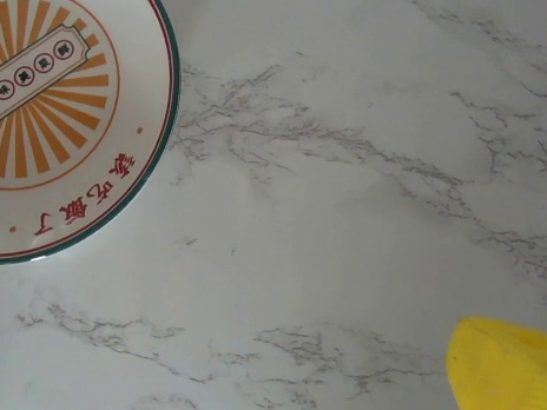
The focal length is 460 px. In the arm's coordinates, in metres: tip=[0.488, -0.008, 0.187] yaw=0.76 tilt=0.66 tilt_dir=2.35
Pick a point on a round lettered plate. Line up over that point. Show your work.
Round lettered plate: at (6, 61)
Going straight down, the gripper lands at: (222, 288)
Error right in the image ~ -0.132 m
Error up in the image ~ 0.134 m
Image right, in the arm's axes = (cos(yaw), sin(yaw)) = (cos(0.76), sin(0.76)) = (0.725, 0.689)
Image up, in the arm's axes = (-sin(yaw), cos(yaw)) = (-0.689, 0.725)
Move = error right * image right + error up * image up = -0.132 * (0.725, 0.689) + 0.134 * (-0.689, 0.725) = (-0.188, 0.006) m
New position = tip + move = (0.488, -0.008) + (-0.188, 0.006) = (0.300, -0.002) m
Length of the move = sqrt((-0.188)**2 + 0.006**2) = 0.188 m
Lined up before moving (within 0.02 m)? 0.188 >= 0.02, so no
